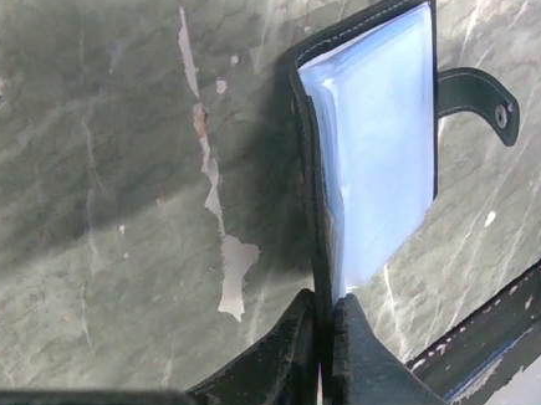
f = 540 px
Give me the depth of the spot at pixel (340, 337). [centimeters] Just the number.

10.3

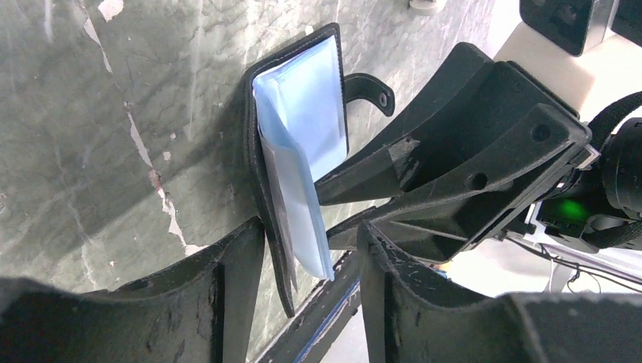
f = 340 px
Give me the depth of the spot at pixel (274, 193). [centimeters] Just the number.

15.5

